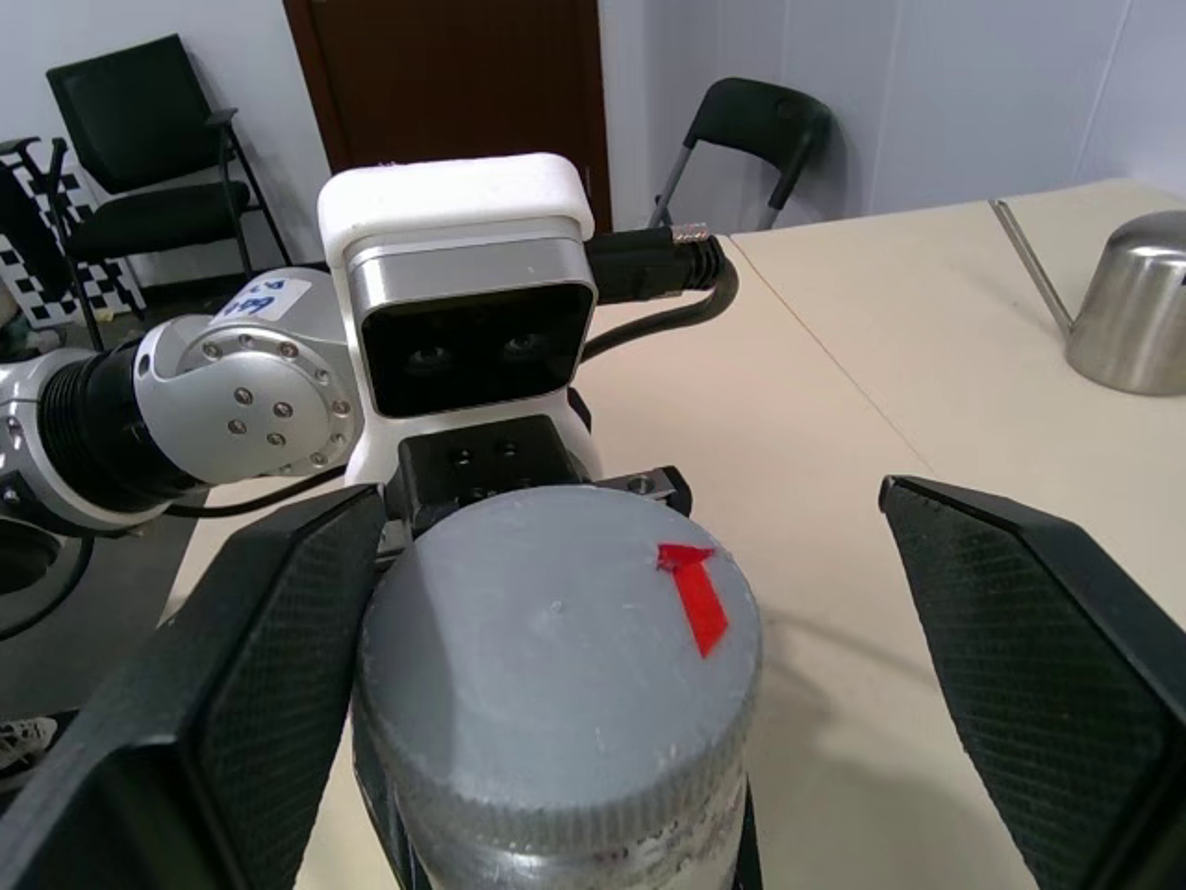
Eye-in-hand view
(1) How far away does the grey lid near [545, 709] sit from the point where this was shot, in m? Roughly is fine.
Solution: 0.08 m
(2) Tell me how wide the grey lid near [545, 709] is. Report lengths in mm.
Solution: 46 mm
